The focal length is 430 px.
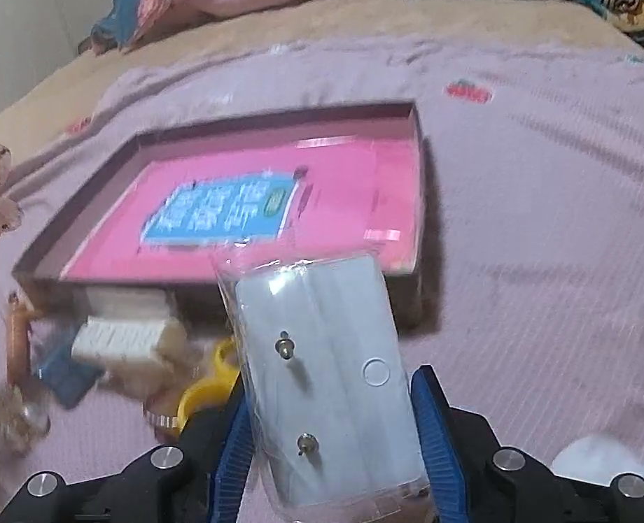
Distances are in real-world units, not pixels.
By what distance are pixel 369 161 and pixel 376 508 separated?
1.003 feet

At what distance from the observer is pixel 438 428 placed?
0.284ft

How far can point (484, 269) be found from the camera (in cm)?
24.7

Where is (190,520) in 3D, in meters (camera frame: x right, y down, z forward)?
(-0.023, 0.044, 0.062)

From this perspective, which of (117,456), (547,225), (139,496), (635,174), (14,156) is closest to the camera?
(139,496)

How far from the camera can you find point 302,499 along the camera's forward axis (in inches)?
3.99

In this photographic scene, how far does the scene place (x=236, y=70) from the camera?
631 mm

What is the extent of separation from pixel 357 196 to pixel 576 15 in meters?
0.903

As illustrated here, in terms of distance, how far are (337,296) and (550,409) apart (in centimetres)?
13.5

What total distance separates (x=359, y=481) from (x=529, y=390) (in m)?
0.124

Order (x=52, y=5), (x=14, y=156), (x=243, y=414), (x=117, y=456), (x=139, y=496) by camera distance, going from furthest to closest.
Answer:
(x=52, y=5)
(x=14, y=156)
(x=117, y=456)
(x=243, y=414)
(x=139, y=496)

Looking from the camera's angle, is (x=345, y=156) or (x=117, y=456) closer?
(x=117, y=456)

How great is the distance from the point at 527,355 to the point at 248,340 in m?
0.154

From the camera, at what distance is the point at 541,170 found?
1.020ft

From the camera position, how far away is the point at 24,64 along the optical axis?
1999 mm

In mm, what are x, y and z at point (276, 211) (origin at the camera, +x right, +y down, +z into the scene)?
(-35, -38, 328)

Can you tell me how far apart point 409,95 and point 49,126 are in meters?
0.765

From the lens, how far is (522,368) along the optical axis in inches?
7.65

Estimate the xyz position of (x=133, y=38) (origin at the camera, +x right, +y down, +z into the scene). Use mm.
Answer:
(-645, -759, 1217)

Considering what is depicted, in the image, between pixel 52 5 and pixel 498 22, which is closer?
pixel 498 22

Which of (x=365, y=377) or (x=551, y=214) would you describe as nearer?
(x=365, y=377)

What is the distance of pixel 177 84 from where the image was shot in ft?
2.114

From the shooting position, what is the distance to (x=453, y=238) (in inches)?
10.78
